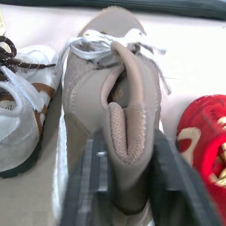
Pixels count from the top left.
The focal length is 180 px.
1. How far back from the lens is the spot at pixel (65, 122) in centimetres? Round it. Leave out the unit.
12
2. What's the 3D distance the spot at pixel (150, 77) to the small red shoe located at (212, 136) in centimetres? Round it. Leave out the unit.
8
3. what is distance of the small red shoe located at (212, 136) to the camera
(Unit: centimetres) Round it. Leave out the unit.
14
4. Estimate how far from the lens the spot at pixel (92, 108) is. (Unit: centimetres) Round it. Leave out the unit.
10
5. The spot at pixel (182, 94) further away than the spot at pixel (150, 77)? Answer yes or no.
yes
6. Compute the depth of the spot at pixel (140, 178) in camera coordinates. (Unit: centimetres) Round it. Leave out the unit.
7
